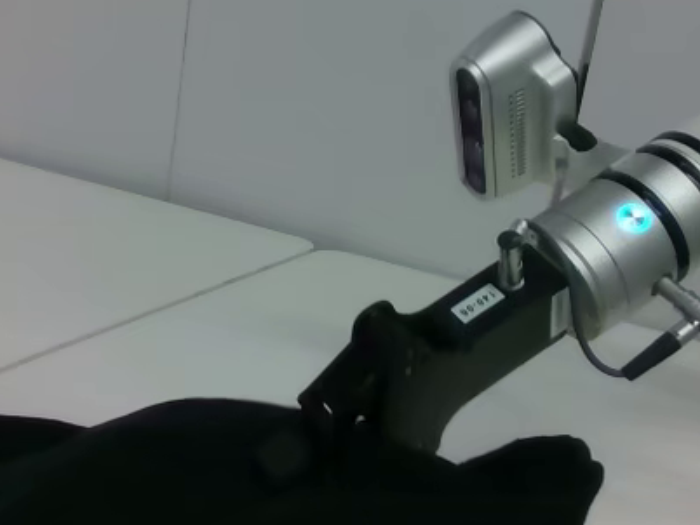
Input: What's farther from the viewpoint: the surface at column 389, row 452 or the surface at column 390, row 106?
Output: the surface at column 390, row 106
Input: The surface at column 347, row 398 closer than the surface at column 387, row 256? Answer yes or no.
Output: yes
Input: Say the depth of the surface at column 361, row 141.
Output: around 0.938 m
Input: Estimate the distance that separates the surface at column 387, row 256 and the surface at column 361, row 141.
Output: around 0.105 m
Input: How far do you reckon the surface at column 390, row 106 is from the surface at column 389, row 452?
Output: around 0.530 m
